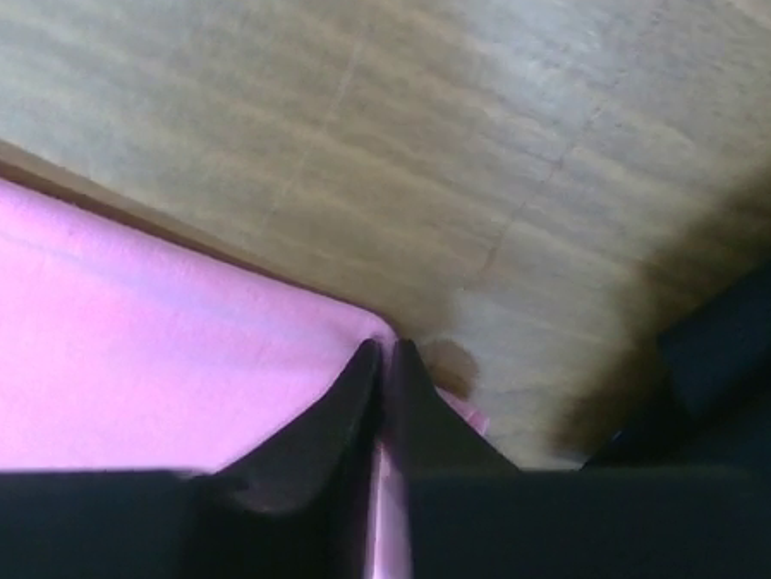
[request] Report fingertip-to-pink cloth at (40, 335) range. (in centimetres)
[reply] 7.6
